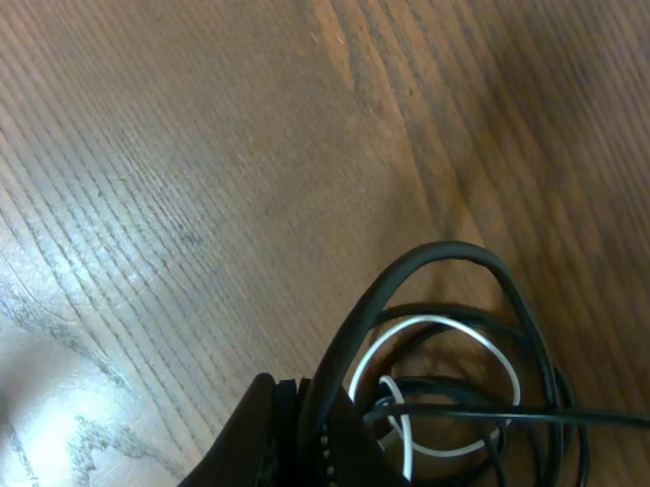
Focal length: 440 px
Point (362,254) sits 23.2 centimeters from the camera.
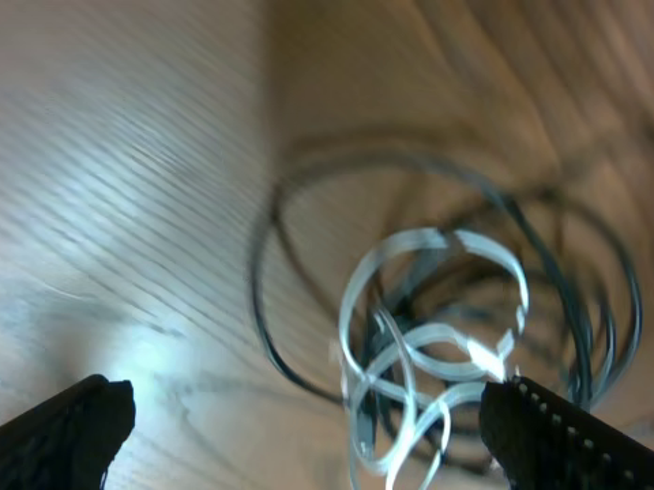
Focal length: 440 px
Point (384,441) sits 28.1 centimeters from the camera.
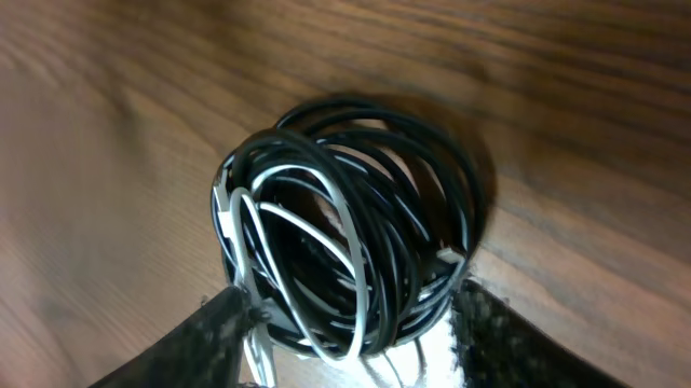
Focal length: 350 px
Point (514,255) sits 13.7 centimeters from the camera.
